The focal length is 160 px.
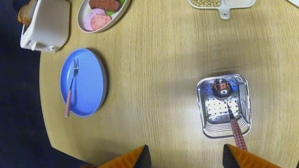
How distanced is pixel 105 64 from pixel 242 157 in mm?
394

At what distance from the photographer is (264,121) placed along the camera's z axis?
0.247 metres

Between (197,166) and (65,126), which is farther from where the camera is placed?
(65,126)

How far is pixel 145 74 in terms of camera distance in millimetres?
362

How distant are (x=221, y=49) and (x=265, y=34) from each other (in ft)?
0.338

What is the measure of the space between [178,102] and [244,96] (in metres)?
0.136

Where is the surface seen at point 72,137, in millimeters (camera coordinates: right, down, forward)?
(-301, 221, 516)

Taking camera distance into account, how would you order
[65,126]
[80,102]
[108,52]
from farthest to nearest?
[65,126]
[80,102]
[108,52]

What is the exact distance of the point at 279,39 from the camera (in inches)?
9.01

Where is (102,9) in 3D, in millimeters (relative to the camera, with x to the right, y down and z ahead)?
(-158, -254, 422)

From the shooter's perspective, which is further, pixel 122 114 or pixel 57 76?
pixel 57 76

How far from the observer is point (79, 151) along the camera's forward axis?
50.4 centimetres

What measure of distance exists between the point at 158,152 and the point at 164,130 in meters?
0.069

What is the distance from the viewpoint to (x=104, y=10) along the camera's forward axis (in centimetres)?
42.1

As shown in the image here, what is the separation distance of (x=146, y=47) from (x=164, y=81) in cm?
9.9

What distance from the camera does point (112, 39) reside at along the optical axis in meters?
0.410

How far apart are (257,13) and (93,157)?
656 mm

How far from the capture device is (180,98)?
32.6 centimetres

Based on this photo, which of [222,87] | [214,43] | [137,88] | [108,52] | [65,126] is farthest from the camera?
[65,126]

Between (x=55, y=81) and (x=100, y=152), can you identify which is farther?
(x=55, y=81)

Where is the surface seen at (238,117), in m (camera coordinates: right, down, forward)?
(0.166, 0.075, 0.264)

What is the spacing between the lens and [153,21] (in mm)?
356

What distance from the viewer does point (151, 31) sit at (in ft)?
1.168
